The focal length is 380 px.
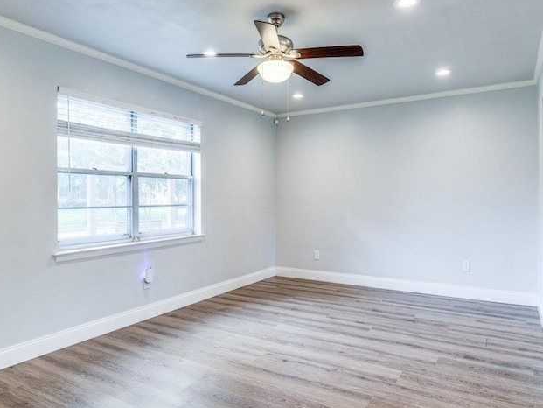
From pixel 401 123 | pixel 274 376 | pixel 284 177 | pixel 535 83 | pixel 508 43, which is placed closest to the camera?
pixel 274 376

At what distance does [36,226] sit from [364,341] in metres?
2.86

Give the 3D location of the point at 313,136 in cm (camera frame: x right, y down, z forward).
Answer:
(63, -101, 569)

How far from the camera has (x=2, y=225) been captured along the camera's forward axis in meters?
2.79

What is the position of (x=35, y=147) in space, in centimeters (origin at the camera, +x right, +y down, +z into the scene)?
(-186, -44, 299)

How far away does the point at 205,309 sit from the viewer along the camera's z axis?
421 cm

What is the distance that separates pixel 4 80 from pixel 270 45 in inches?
78.3

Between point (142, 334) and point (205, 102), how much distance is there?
2.73 m

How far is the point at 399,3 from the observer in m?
2.52

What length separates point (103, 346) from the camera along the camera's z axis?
3169 mm

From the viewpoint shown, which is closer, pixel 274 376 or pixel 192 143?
pixel 274 376

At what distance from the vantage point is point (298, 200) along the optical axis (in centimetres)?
585

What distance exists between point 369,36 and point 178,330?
3061 mm

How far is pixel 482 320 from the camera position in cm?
380

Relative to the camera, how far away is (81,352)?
9.98 feet

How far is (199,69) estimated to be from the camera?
12.6 ft

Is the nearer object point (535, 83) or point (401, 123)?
point (535, 83)

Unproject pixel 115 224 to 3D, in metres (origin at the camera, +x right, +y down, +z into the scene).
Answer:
(-1.52, 0.20, 3.70)

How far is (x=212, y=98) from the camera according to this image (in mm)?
4738

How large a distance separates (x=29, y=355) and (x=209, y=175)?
8.54 ft

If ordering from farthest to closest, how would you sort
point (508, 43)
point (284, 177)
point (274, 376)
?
1. point (284, 177)
2. point (508, 43)
3. point (274, 376)

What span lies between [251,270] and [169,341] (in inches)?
91.1

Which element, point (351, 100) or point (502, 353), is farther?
point (351, 100)
